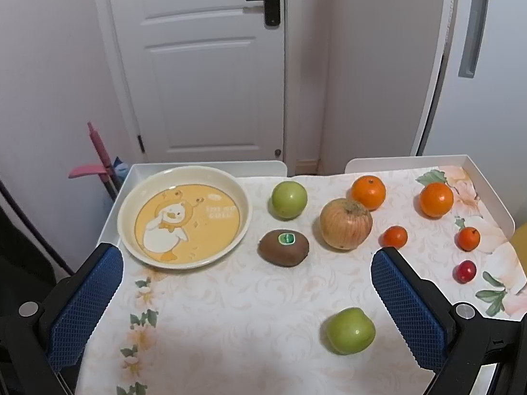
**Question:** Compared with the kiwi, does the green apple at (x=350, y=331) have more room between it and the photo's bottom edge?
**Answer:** no

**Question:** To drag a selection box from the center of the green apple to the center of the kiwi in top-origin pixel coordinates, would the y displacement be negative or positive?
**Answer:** negative

